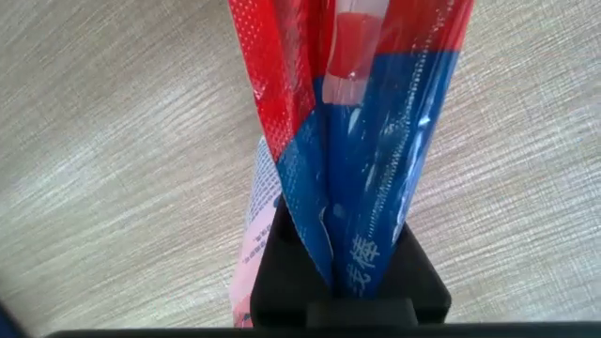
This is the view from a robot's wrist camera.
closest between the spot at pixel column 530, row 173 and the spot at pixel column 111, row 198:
the spot at pixel column 530, row 173
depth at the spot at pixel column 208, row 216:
19.4 cm
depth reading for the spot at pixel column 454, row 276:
18.7 cm
